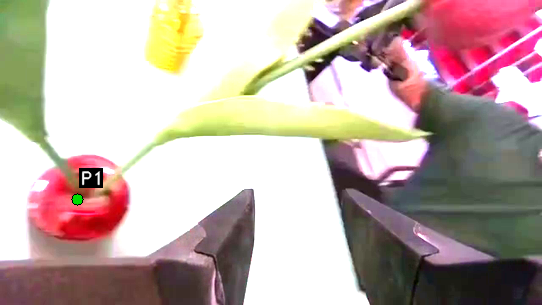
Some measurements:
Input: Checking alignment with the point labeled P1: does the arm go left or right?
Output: From the hand's current position, the point labeled P1 is to the left.
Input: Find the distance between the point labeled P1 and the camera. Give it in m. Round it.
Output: Relative to the camera, the point labeled P1 sits at a depth of 0.15 metres.
